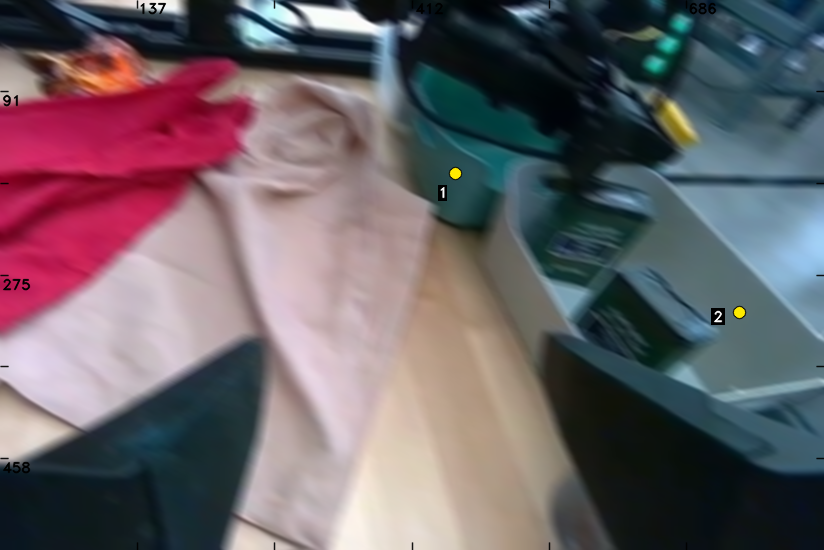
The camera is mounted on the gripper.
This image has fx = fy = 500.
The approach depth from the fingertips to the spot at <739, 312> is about 0.208 m.
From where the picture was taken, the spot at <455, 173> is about 0.377 m away.
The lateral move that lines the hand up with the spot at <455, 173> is 0.061 m right.
